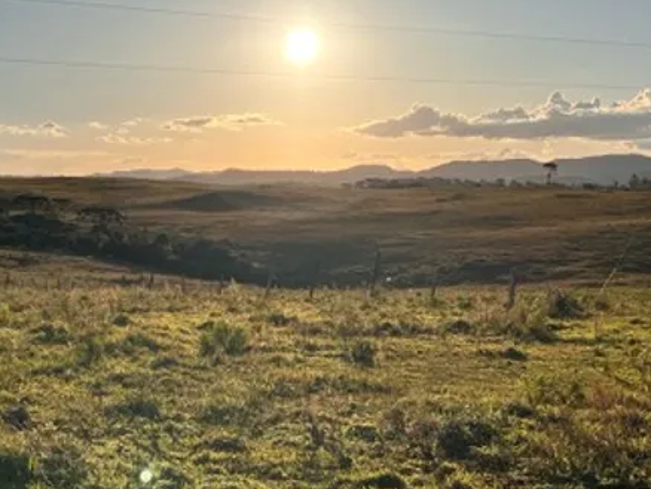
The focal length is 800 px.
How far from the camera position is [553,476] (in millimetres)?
11837

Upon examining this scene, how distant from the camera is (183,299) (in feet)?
104

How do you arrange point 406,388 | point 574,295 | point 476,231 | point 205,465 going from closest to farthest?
point 205,465
point 406,388
point 574,295
point 476,231

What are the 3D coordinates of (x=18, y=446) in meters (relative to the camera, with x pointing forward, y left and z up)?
(10.33, 4.11, -2.72)

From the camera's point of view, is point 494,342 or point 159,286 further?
point 159,286

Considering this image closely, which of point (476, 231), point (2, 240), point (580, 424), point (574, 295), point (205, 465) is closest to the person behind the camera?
point (205, 465)

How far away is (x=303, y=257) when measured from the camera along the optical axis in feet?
225

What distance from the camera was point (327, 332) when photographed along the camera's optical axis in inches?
931

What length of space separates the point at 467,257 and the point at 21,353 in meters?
48.4

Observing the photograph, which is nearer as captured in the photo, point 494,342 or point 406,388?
point 406,388

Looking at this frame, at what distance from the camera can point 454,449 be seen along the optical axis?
1277cm

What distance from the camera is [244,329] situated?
21.9m

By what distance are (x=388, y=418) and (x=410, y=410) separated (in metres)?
0.79

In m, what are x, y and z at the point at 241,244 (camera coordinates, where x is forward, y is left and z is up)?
(74.18, 7.85, -0.03)

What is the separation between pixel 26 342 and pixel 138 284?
22.2m

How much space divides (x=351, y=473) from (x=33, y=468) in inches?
171

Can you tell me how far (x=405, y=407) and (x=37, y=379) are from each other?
704cm

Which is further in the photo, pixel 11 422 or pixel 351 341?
pixel 351 341

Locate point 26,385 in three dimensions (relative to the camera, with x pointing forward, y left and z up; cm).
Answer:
(1449, 561, -266)

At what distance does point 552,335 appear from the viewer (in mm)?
24808

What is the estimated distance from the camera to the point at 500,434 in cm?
1354

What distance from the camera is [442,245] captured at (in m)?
70.6

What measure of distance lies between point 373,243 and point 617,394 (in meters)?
57.8
